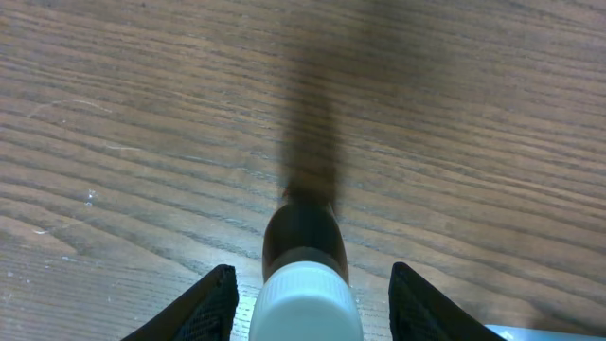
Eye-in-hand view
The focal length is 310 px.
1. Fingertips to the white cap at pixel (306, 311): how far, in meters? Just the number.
0.022
